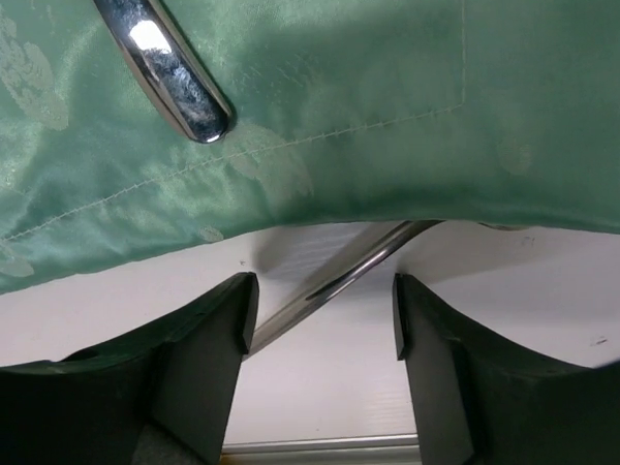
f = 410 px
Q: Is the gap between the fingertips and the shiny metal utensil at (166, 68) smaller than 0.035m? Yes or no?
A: No.
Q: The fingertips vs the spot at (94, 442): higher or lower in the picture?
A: Higher.
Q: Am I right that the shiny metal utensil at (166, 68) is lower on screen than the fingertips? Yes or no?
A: No.
